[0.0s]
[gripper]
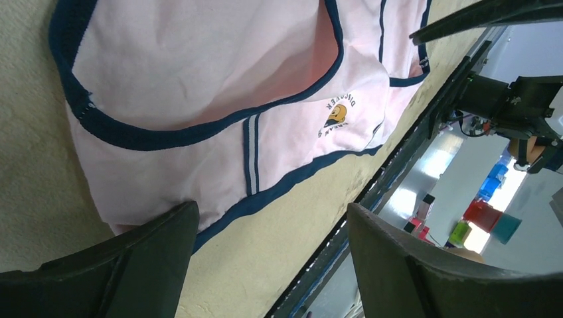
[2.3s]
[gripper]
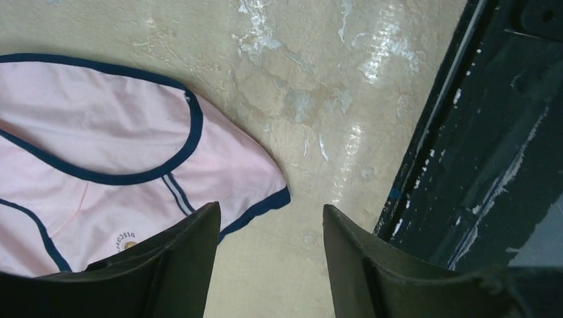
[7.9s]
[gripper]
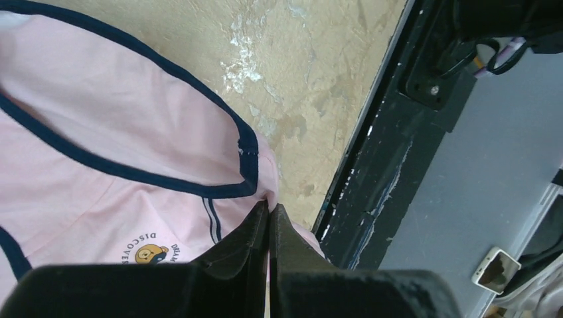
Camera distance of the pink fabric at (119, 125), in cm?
I'd say 17.5 cm.

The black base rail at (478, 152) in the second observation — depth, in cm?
About 21.0 cm.

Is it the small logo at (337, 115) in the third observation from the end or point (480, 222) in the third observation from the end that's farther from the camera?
point (480, 222) in the third observation from the end

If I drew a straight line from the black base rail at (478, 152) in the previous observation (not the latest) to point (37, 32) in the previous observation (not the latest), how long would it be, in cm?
About 31.3 cm apart.

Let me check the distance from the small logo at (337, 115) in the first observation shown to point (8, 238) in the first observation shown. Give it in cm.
Close to 17.7 cm.

